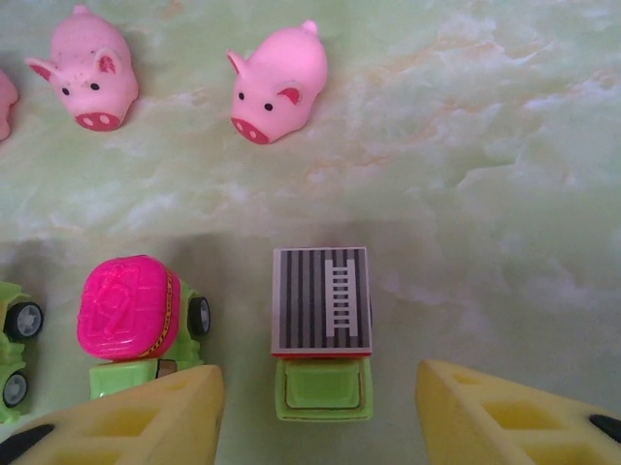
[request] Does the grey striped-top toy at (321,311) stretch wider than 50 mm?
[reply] No
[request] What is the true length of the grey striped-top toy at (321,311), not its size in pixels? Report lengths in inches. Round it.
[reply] 2 in
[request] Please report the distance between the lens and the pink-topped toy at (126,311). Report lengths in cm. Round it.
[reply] 10 cm
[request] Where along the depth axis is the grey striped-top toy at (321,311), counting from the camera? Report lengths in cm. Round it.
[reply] 10 cm
